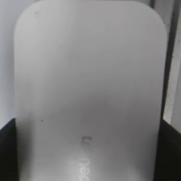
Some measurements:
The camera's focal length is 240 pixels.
Q: What is the depth value of the eraser at (86, 72) in metres?
A: 0.099 metres
Q: Taking depth into account, what's the distance between the point at (60, 28) and the eraser at (86, 72) in metres?
A: 0.020 metres
Q: Report the depth value at the point at (110, 64). (Unit: metres)
A: 0.099 metres
